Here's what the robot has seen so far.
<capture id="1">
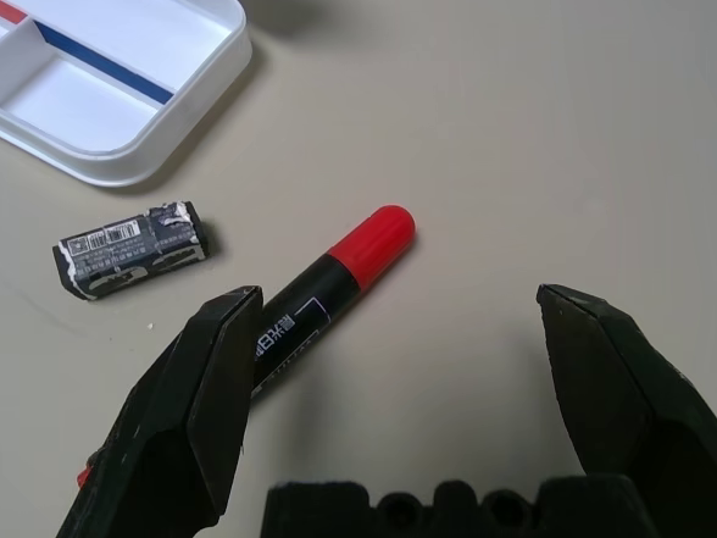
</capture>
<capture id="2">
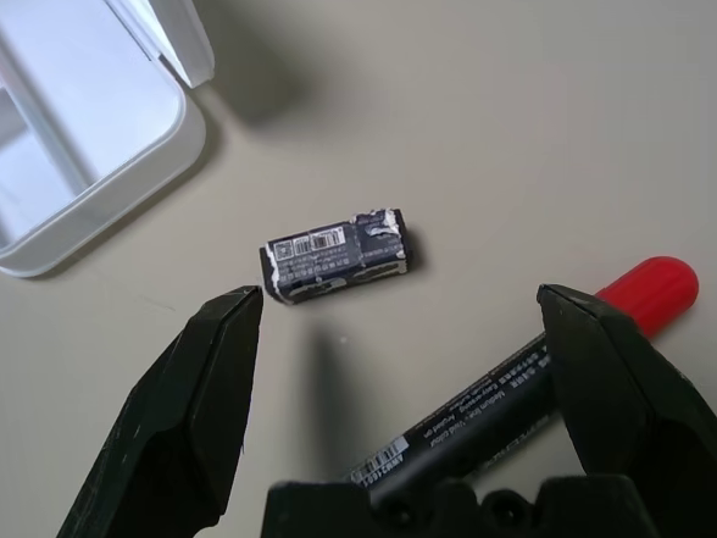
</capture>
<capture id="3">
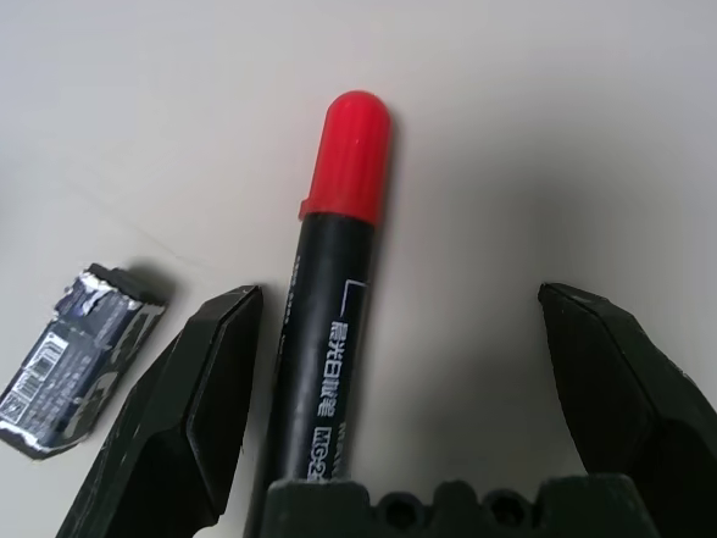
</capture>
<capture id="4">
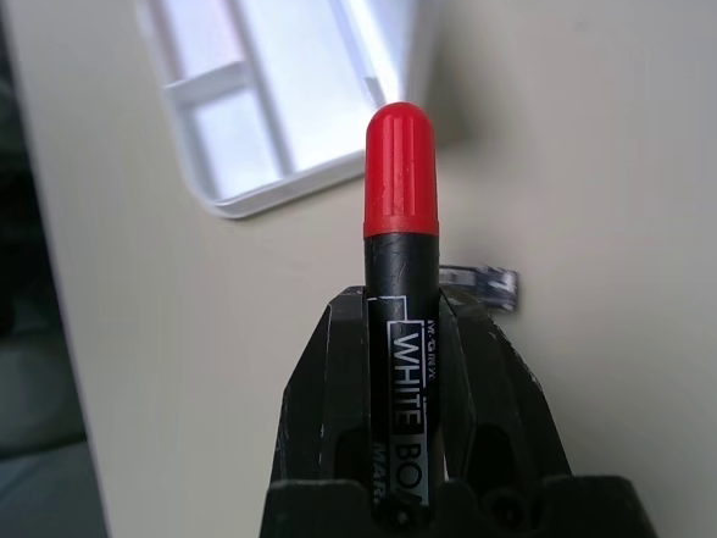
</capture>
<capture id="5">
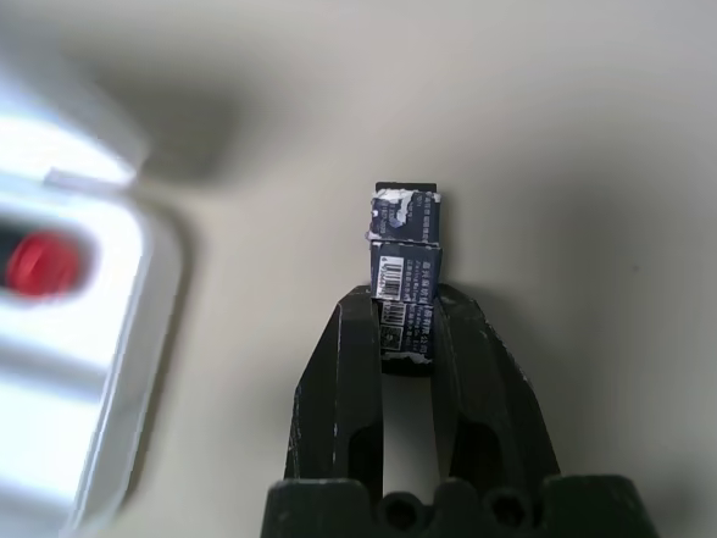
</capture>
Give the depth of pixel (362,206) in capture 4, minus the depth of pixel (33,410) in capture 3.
10.1 centimetres.
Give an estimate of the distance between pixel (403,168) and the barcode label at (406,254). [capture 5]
2.7 centimetres.
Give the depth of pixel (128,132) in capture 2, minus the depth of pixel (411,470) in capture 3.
4.8 centimetres.
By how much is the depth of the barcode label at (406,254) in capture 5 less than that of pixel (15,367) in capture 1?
2.5 centimetres.
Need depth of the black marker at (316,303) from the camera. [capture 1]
14.9 centimetres.
